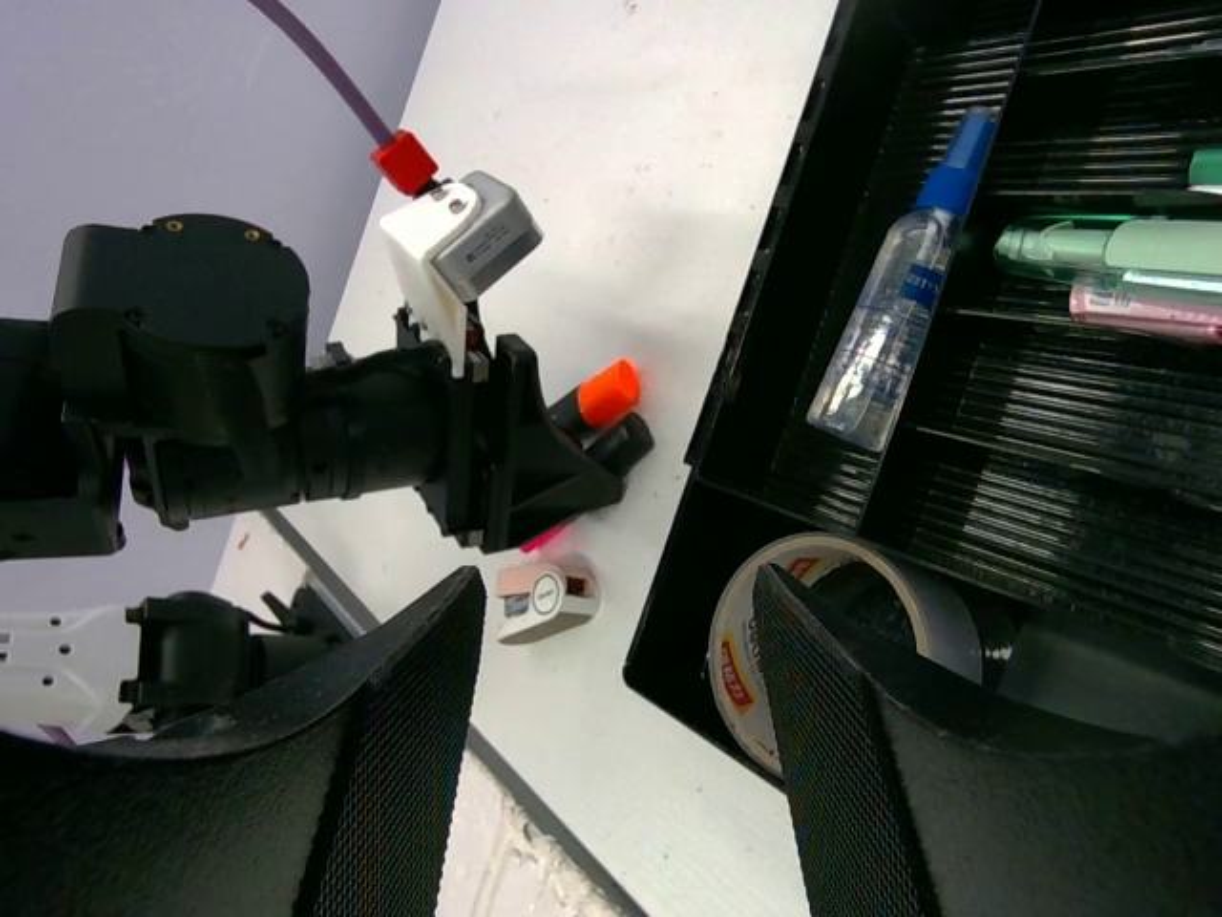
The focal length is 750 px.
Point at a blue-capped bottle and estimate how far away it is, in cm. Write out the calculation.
Location: (888, 287)
Edge pixels: (843, 438), (974, 110)
Size in the image = √((974 − 843)² + (438 − 110)²) = 353 px
Actual size ≈ 13.0 cm
Distance from the camera = focal length × actual size / size in the image = 750 × 13.0 / 353 = 27.6 cm
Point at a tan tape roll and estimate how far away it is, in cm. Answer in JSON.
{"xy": [739, 646], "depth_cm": 29.1}
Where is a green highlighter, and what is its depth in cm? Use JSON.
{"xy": [1108, 247], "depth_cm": 23.1}
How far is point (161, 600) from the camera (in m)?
0.466
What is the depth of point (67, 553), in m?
0.260
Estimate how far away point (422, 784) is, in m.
0.101
